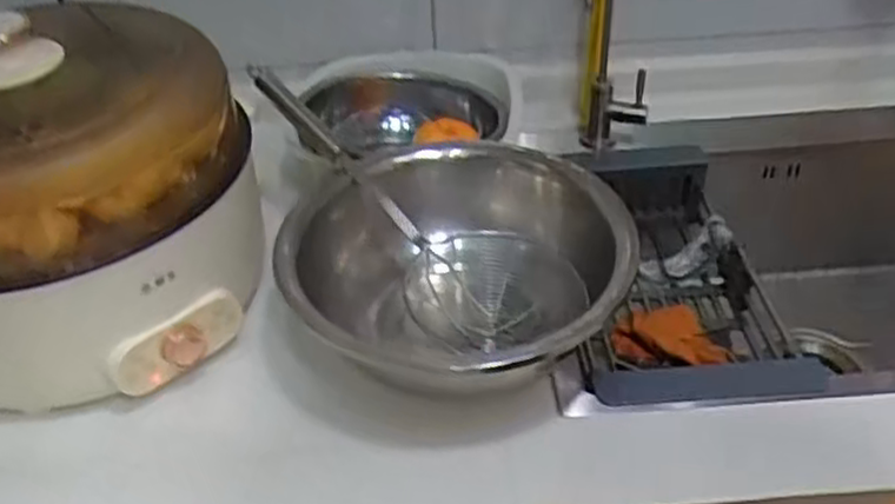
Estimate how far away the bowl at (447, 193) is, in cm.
72.4
